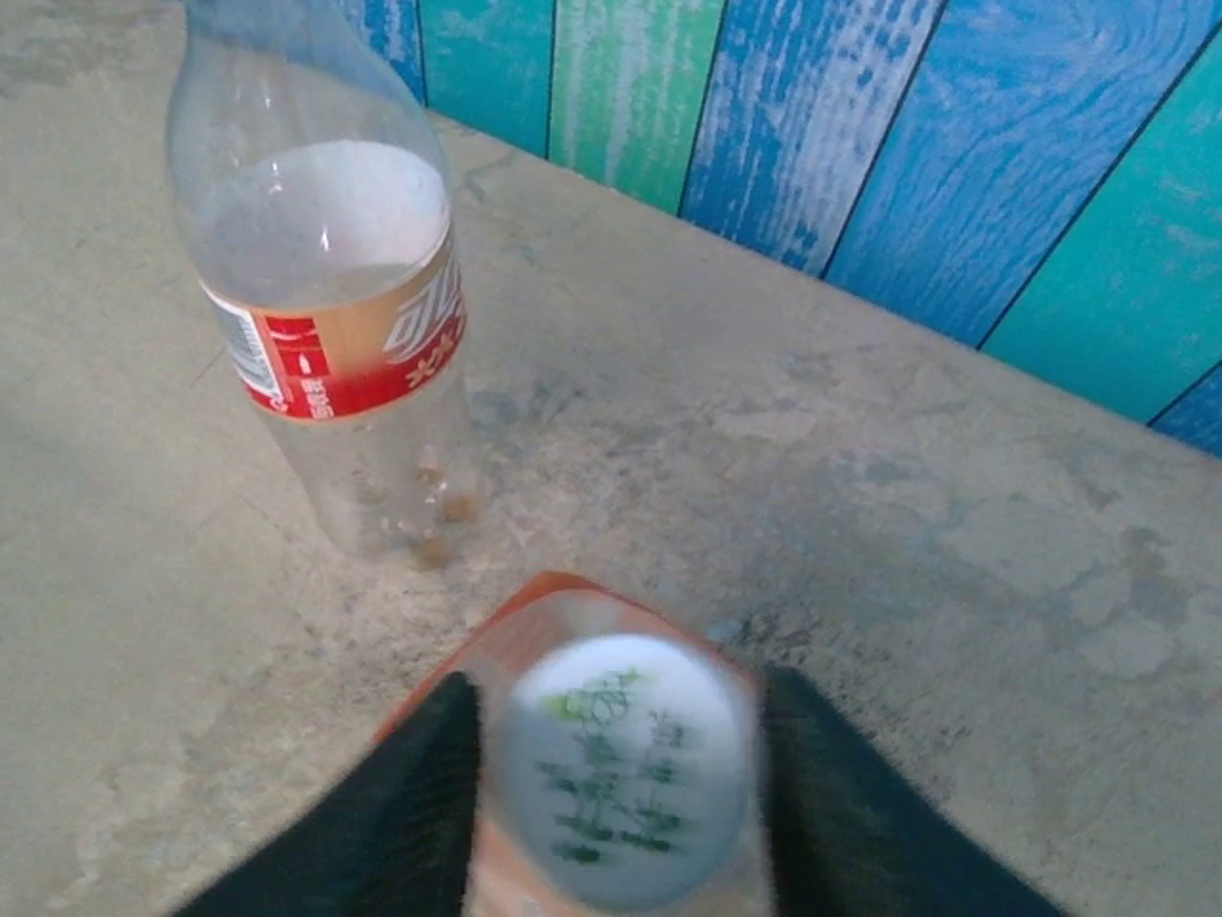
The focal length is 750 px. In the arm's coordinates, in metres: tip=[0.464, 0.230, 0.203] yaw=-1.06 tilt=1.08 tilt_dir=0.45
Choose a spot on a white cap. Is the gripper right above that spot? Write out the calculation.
White cap: pixel (615, 774)
Spot straight below the gripper: (621, 713)
Offset right in the image: about 0.000 m
Offset up in the image: about -0.007 m
Image right, in the arm's axes = (cos(yaw), sin(yaw)) = (cos(-1.06), sin(-1.06)) = (0.489, -0.872)
Image up, in the arm's axes = (-sin(yaw), cos(yaw)) = (0.872, 0.489)
Move = offset right * image right + offset up * image up = 0.000 * (0.489, -0.872) + (-0.007) * (0.872, 0.489) = (-0.006, -0.003) m
New position = tip + move = (0.464, 0.230) + (-0.006, -0.003) = (0.458, 0.227) m
Length of the move = sqrt((-0.006)^2 + (-0.003)^2) = 0.007 m
Lined up (within 0.02 m)? 0.007 < 0.02, so yes
